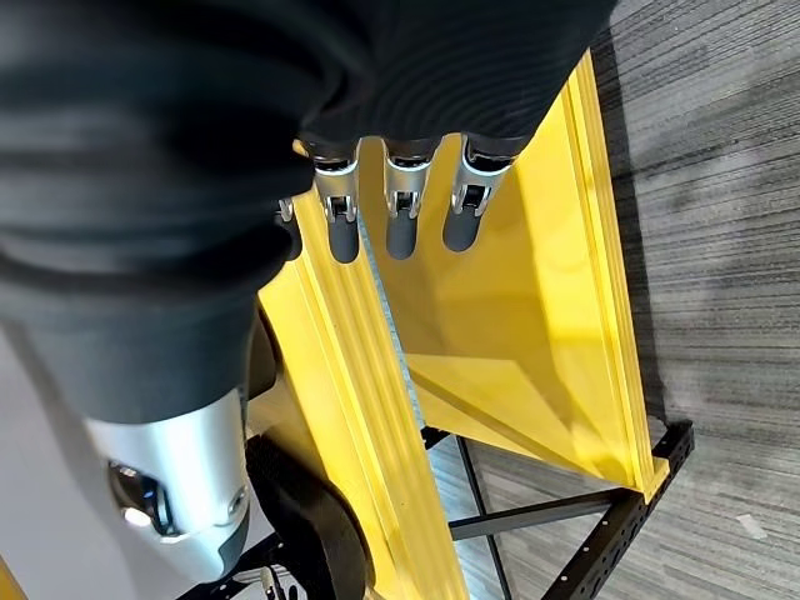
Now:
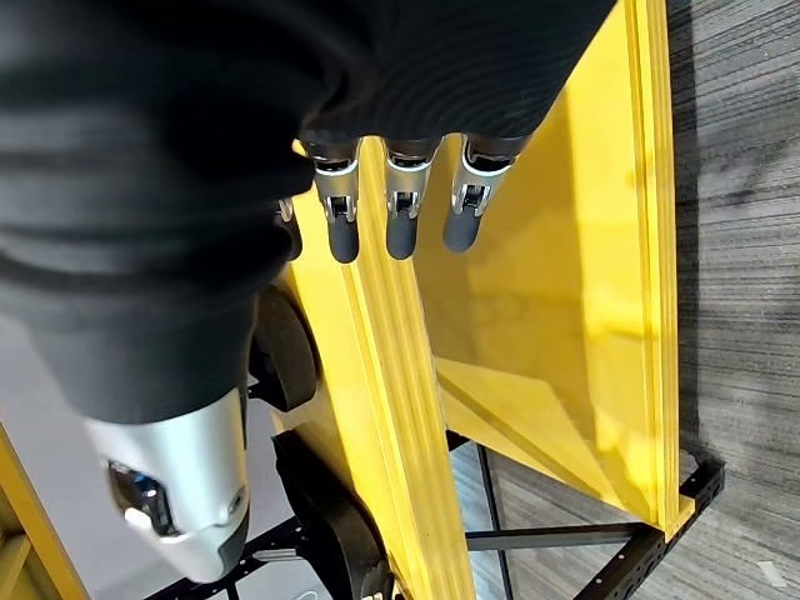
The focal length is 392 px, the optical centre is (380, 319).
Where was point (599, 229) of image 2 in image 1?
[544, 203]
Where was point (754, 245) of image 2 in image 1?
[689, 208]
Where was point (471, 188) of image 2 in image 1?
on the gripper
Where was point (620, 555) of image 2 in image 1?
[604, 521]
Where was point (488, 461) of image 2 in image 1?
[470, 456]
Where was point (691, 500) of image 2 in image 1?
[665, 460]
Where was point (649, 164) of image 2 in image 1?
[582, 135]
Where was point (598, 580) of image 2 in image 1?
[585, 548]
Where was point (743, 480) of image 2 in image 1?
[711, 437]
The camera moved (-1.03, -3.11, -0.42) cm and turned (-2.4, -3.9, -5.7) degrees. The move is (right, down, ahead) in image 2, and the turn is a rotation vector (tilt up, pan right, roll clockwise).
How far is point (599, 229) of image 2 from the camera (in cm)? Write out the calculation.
In image 1: (544, 203)
Lens distortion: small
Corrected for the turn = (544, 203) rotated by (2.4, 3.9, 5.7) degrees = (591, 200)
Parallax in y = 200 - 229 = -29 px
Pixels from centre = 200 - 319 = -119 px
Depth = (focal length · move down - pixels from centre · move ahead) / parallax = (392 · (-3.11) - (-119) · (-0.42)) / (-29) = (-1219.12 - 49.98) / (-29) = -1269.1 / (-29) = 43.8 cm
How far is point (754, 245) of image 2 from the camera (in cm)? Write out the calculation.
In image 1: (689, 208)
Lens distortion: small
Corrected for the turn = (689, 208) rotated by (2.4, 3.9, 5.7) degrees = (750, 218)
Parallax in y = 218 - 245 = -27 px
Pixels from centre = 218 - 319 = -101 px
Depth = (focal length · move down - pixels from centre · move ahead) / parallax = (392 · (-3.11) - (-101) · (-0.42)) / (-27) = (-1219.12 - 42.42) / (-27) = -1261.54 / (-27) = 46.7 cm
